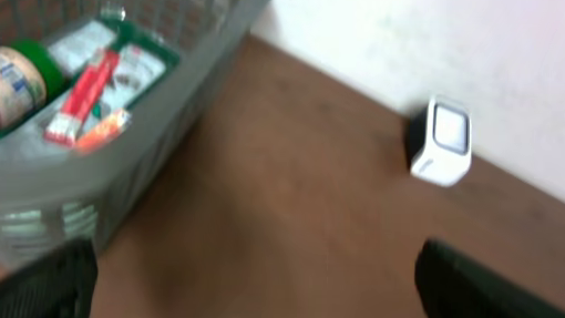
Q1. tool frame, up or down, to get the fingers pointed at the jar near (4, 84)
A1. down

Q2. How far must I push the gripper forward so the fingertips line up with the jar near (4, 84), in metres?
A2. 0.261 metres

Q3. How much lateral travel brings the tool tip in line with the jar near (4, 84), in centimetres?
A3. left 24.2 centimetres

